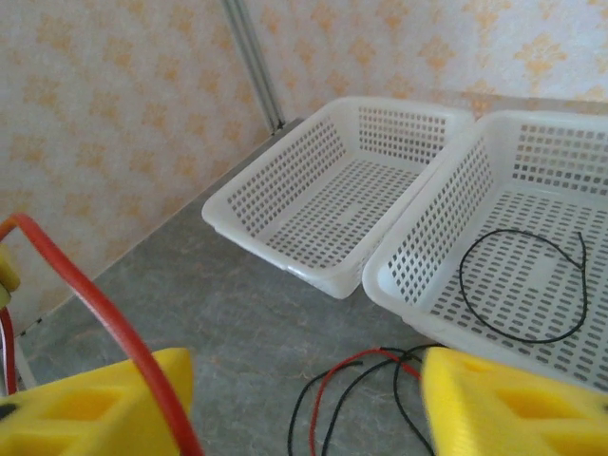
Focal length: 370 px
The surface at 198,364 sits 475 mm from the camera.
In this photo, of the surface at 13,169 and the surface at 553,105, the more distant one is the surface at 13,169.
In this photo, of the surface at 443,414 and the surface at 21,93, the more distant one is the surface at 21,93.
